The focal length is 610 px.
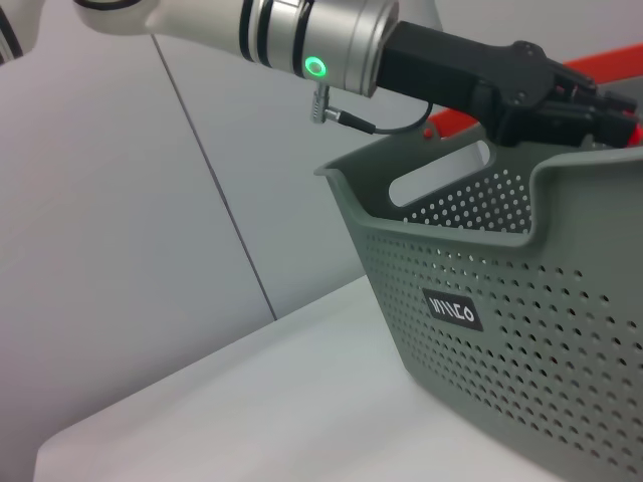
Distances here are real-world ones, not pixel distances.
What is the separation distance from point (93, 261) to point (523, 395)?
1.935 ft

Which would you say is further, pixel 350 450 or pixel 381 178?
pixel 381 178

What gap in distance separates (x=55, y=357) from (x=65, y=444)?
5.01 inches

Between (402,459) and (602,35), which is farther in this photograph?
(602,35)

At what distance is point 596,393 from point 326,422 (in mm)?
276

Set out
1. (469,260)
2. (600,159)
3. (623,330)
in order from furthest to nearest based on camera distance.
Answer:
(469,260)
(623,330)
(600,159)

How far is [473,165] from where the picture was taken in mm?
897

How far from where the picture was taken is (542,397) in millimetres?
325

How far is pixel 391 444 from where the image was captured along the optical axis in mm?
454

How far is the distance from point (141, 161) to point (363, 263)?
40.4 centimetres

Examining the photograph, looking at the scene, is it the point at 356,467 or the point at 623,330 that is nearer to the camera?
the point at 623,330

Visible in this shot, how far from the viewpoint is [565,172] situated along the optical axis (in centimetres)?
23.3

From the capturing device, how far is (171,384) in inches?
28.80

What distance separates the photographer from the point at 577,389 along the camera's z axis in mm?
296

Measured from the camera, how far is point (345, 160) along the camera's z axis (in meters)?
0.517

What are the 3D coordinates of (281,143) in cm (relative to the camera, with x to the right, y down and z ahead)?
(-6.1, -13.5, 81.8)

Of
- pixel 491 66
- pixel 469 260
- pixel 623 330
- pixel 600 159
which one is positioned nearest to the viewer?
pixel 600 159

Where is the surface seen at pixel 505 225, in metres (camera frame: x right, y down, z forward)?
(0.170, -0.017, 0.583)

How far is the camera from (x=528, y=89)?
382mm

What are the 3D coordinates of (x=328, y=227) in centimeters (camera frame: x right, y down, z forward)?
(0.1, -2.2, 85.8)

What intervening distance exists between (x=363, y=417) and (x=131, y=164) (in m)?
0.449

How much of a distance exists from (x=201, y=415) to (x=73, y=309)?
256 millimetres

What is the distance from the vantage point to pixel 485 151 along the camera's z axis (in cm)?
88.8
